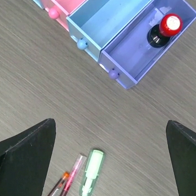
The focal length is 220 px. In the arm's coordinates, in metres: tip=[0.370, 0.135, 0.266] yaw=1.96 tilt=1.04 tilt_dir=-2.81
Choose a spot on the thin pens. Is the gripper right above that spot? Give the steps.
Thin pens: pixel (70, 181)
Where the gripper would land: (96, 129)
Gap right in the picture ≈ -0.042 m
Gap up in the picture ≈ -0.090 m
Picture right, in the arm's axes = (cos(yaw), sin(yaw)) = (cos(1.96), sin(1.96)) = (-0.379, 0.925)
Picture up, in the arm's axes = (-sin(yaw), cos(yaw)) = (-0.925, -0.379)
Move = gap right * picture right + gap up * picture up = -0.042 * (-0.379, 0.925) + (-0.090) * (-0.925, -0.379) = (0.099, -0.005) m
Goal = tip + move = (0.370, 0.135) + (0.099, -0.005) = (0.469, 0.130) m
Distance to move = sqrt(0.099^2 + (-0.005)^2) = 0.099 m
Lined up (within 0.02 m)? 0.099 >= 0.02, so no
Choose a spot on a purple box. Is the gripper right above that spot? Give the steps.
Purple box: pixel (127, 59)
Where the gripper would land: (96, 129)
Gap right in the picture ≈ 0.055 m
Gap up in the picture ≈ 0.132 m
Picture right, in the arm's axes = (cos(yaw), sin(yaw)) = (cos(1.96), sin(1.96)) = (-0.379, 0.925)
Picture up, in the arm's axes = (-sin(yaw), cos(yaw)) = (-0.925, -0.379)
Move = gap right * picture right + gap up * picture up = 0.055 * (-0.379, 0.925) + 0.132 * (-0.925, -0.379) = (-0.143, 0.001) m
Goal = tip + move = (0.370, 0.135) + (-0.143, 0.001) = (0.227, 0.136) m
Distance to move = sqrt((-0.143)^2 + 0.001^2) = 0.143 m
Lined up (within 0.02 m)? 0.143 >= 0.02, so no
